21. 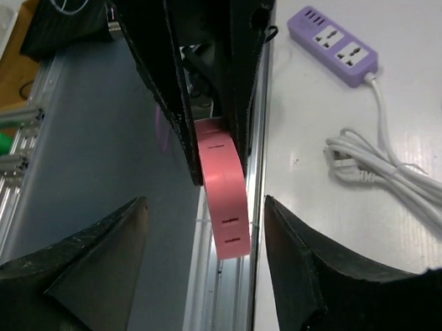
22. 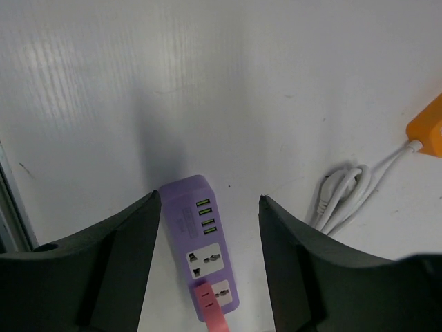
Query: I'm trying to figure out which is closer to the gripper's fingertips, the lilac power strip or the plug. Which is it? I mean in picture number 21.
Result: the plug
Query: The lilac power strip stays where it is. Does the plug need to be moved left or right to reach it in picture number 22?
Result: left
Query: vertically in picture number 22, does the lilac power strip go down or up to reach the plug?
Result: up
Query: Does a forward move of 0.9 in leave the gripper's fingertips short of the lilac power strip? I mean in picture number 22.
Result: yes
